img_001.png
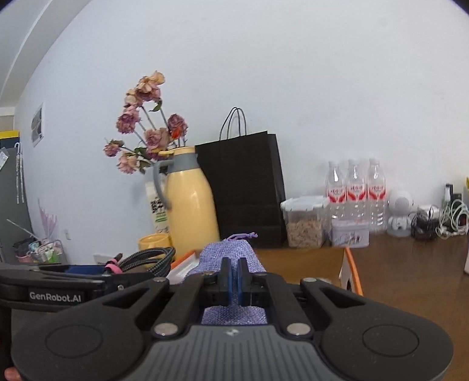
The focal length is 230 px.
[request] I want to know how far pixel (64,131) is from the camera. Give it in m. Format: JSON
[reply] {"answer_m": 1.231}
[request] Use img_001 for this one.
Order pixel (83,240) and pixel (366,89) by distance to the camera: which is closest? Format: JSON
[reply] {"answer": "pixel (366,89)"}
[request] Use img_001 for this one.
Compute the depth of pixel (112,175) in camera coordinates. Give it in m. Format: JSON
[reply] {"answer_m": 1.044}
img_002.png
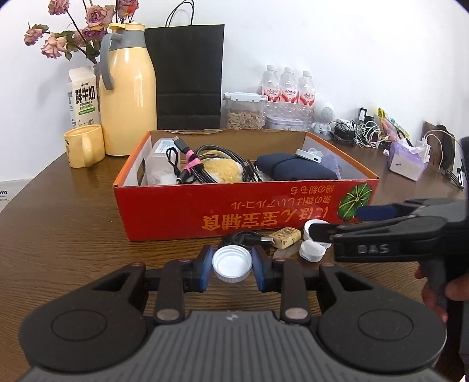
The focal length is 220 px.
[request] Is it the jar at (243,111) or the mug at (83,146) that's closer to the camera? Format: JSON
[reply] {"answer": "mug"}
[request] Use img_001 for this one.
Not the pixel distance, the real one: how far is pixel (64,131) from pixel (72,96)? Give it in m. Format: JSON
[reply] {"answer_m": 0.259}
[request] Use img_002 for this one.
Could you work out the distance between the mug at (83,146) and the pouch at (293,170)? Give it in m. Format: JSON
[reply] {"answer_m": 0.389}
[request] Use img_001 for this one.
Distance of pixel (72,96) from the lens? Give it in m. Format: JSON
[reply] {"answer_m": 1.161}
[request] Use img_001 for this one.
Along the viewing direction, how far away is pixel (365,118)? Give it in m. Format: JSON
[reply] {"answer_m": 0.586}
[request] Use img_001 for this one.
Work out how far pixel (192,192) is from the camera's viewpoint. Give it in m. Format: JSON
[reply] {"answer_m": 0.580}
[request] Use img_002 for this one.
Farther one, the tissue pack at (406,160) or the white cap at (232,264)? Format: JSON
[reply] {"answer": "tissue pack"}
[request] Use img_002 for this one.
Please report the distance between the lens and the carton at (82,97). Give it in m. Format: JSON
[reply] {"answer_m": 0.433}
